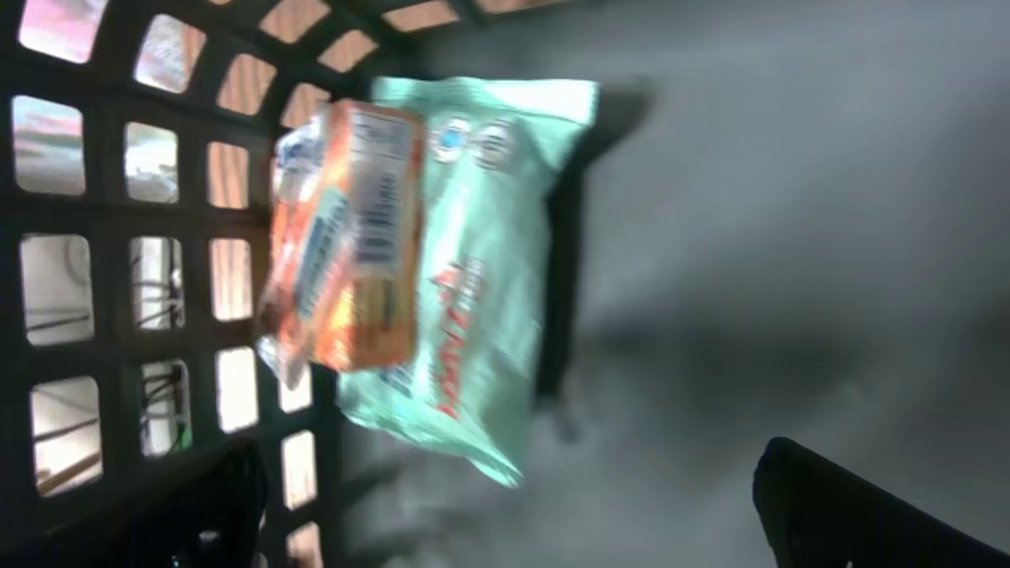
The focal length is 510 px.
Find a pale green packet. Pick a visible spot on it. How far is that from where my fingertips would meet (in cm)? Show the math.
Where the fingertips would meet: at (503, 466), depth: about 9.5 cm
Pale green packet: at (450, 401), depth: about 14.7 cm
Ahead = object depth - fingertip depth = 14.7 - 9.5 = 5.2 cm
Right of the fingertips: about -1.6 cm
Down from the fingertips: about -0.1 cm
Distance = sqrt(ahead^2 + right^2 + down^2) = sqrt(5.2^2 + (-1.6)^2 + (-0.1)^2) = 5.4 cm
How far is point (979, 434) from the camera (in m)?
0.136
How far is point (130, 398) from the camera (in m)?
0.132
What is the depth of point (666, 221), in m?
0.161
